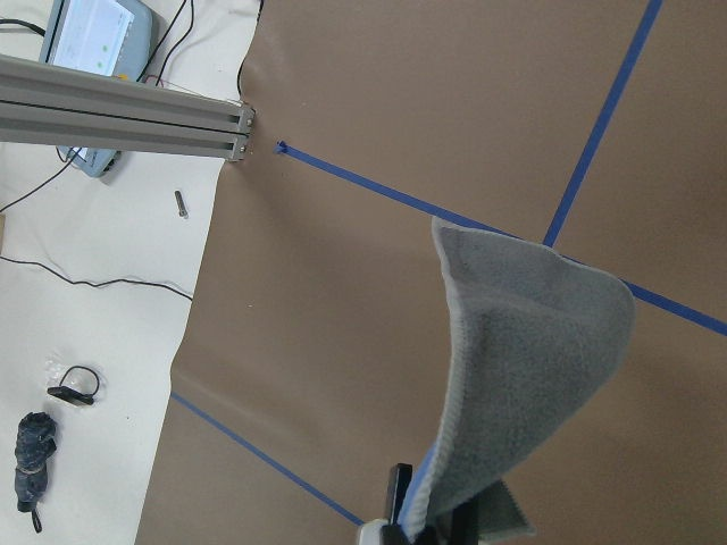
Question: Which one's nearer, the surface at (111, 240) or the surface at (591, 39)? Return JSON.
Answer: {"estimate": "surface at (591, 39)"}

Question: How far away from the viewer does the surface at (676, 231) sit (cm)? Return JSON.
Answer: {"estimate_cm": 46}

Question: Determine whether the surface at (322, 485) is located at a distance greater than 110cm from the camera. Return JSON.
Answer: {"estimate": false}

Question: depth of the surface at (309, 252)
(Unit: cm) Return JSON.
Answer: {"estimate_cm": 63}

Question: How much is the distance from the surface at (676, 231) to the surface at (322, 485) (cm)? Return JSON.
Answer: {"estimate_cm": 50}

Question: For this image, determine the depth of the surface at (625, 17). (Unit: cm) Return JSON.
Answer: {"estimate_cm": 45}

